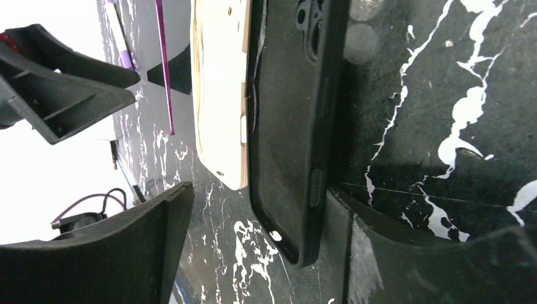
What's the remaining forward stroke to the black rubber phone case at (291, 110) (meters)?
0.029
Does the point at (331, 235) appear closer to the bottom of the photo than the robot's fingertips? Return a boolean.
True
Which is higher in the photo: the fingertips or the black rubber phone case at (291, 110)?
The black rubber phone case at (291, 110)
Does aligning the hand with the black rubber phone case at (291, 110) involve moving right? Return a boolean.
True
